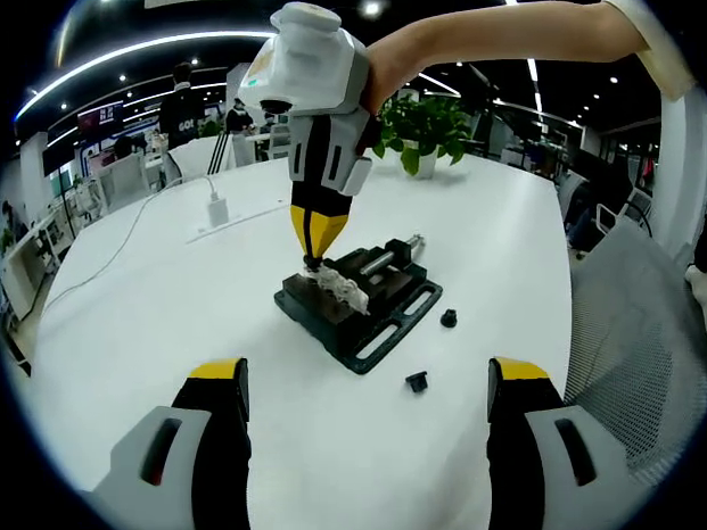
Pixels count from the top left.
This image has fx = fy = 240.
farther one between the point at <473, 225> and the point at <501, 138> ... the point at <501, 138>
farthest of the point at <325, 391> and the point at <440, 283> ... the point at <440, 283>
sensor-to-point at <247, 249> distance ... 36 centimeters
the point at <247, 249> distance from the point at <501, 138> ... 512 centimeters
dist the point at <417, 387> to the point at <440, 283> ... 16 centimeters
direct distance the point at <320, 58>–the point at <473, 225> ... 45 centimeters
